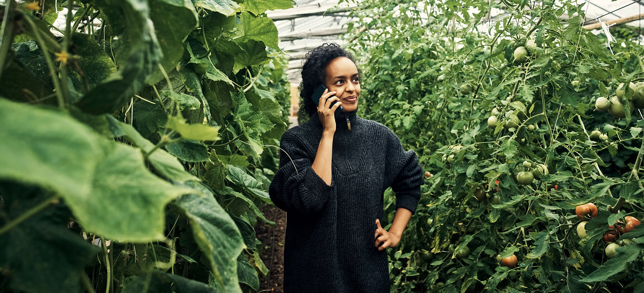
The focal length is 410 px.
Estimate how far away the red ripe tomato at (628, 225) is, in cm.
110.6
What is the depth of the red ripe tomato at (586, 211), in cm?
124.6
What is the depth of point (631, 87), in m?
1.143
